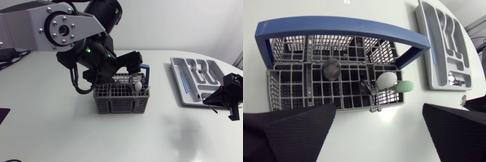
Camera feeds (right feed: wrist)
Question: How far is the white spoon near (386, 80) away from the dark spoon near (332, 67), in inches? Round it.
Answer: about 3 inches

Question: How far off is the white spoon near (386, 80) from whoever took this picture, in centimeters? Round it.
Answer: about 21 centimeters

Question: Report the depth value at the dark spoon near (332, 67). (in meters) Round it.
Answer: about 0.19 meters

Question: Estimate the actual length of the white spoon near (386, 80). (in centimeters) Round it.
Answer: about 3 centimeters

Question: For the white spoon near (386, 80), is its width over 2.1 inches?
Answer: no

